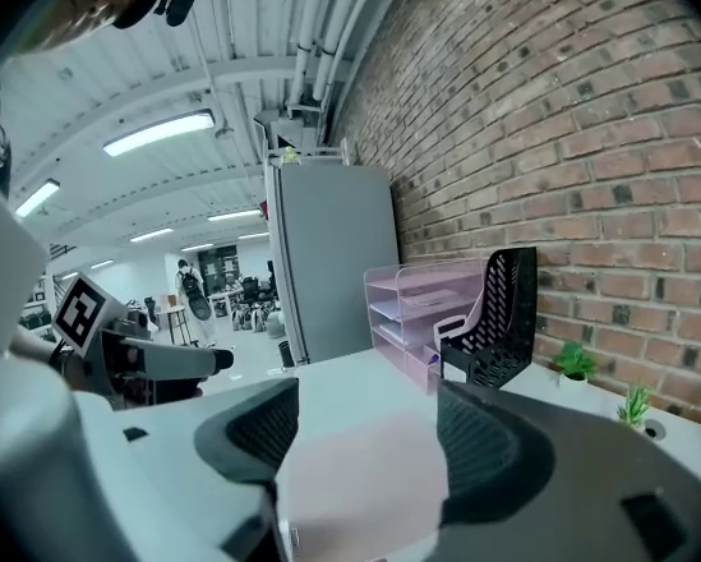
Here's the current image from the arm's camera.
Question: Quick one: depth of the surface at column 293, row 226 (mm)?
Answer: 735

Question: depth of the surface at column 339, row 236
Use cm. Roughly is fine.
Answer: 79

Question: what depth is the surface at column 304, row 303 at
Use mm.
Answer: 762

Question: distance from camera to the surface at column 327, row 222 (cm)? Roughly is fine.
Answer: 77

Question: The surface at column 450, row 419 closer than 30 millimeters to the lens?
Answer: No.

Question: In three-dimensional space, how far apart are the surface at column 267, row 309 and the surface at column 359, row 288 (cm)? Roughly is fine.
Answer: 321

